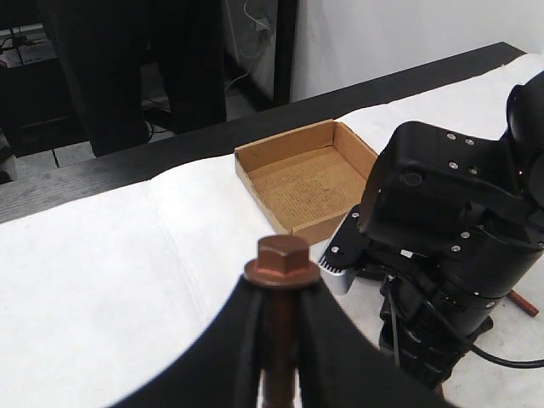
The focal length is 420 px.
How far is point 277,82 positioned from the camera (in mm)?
1749

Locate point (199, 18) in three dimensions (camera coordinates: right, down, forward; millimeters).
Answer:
(-158, -360, 905)

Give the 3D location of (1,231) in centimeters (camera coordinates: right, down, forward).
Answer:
(-30.8, 5.2, 48.0)

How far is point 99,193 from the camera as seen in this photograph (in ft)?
1.74

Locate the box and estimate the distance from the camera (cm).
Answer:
[285,147], 56.7 cm

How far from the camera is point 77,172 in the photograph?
1.823 feet

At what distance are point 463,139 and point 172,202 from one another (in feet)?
1.17

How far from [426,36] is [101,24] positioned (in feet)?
2.46

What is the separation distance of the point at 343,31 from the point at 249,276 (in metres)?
1.36

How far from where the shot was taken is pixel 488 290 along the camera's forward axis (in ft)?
0.87

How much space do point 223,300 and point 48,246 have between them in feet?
0.69

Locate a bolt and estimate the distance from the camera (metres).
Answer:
(280, 263), 0.105 metres

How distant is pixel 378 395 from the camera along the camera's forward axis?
0.06 meters

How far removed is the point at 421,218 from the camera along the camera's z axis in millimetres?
254

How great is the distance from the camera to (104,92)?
3.008 ft

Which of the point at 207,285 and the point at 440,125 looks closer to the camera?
the point at 207,285

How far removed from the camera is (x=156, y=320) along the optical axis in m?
0.40

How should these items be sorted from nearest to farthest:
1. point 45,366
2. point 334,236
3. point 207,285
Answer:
point 334,236, point 45,366, point 207,285

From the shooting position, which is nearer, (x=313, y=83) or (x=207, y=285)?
(x=207, y=285)
